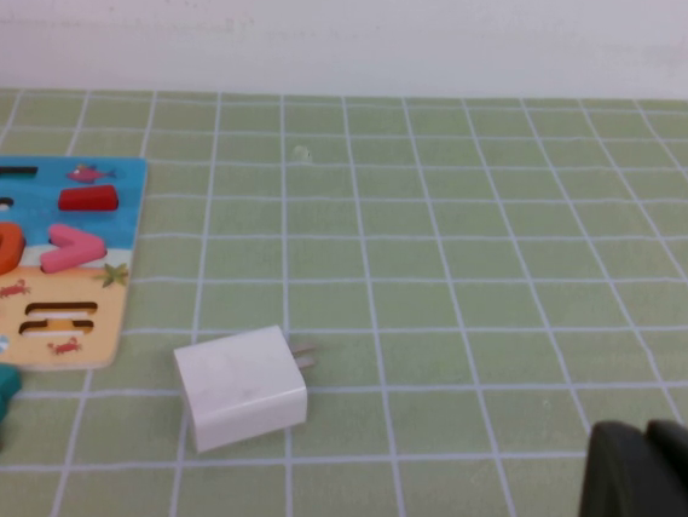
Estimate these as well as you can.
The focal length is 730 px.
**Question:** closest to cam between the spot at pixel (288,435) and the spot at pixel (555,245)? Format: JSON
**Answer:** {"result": "spot at pixel (288,435)"}

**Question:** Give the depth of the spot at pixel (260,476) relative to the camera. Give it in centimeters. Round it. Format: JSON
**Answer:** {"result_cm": 33}

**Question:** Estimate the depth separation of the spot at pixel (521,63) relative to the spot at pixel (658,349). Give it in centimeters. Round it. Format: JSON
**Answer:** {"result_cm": 18}

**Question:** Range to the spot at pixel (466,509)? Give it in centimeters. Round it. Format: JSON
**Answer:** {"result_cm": 32}

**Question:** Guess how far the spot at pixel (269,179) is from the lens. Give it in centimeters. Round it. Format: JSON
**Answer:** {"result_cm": 50}

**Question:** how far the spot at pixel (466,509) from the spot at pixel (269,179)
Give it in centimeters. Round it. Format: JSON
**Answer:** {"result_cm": 26}

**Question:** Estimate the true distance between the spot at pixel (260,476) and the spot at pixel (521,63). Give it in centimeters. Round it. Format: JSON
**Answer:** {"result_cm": 40}

